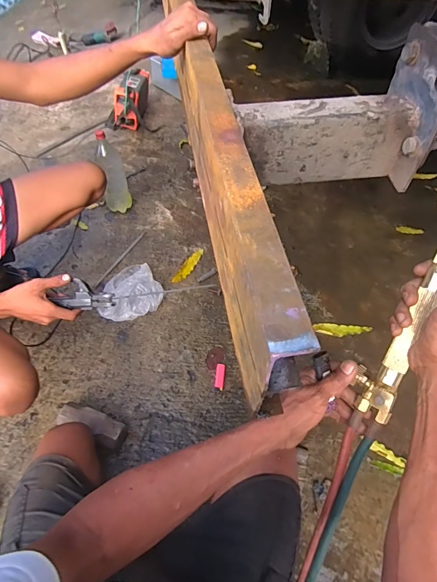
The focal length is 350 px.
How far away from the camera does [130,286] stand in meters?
1.036

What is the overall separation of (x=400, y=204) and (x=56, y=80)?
1316mm

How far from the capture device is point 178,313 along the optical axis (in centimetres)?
108.0

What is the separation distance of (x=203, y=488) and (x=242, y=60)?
2385 mm

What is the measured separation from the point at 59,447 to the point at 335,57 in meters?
2.353

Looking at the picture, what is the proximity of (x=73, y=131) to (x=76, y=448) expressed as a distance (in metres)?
1.503

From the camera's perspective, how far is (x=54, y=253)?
1198 mm

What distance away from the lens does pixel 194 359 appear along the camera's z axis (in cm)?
98.3

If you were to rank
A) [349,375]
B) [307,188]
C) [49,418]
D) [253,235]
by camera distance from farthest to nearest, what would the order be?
[307,188] > [49,418] > [349,375] > [253,235]

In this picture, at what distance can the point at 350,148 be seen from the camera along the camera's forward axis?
0.468m

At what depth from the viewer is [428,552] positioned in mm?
314

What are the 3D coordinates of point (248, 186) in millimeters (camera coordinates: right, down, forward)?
(29, -103, 347)

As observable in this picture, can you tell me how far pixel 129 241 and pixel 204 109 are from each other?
2.853ft

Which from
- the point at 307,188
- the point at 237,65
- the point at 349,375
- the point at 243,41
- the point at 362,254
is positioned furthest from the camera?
the point at 243,41

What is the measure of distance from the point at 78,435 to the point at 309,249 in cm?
95.2

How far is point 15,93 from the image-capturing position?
2.136 feet

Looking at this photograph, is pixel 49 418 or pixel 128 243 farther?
pixel 128 243

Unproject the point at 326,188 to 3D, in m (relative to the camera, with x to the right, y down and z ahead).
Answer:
(0.464, -0.439, 1.502)

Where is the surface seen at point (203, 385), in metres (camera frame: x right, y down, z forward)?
(-0.041, 0.254, 0.939)

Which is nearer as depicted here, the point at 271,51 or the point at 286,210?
the point at 286,210

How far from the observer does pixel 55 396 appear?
885 mm

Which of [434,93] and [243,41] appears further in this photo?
[243,41]

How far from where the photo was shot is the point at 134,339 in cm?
100.7
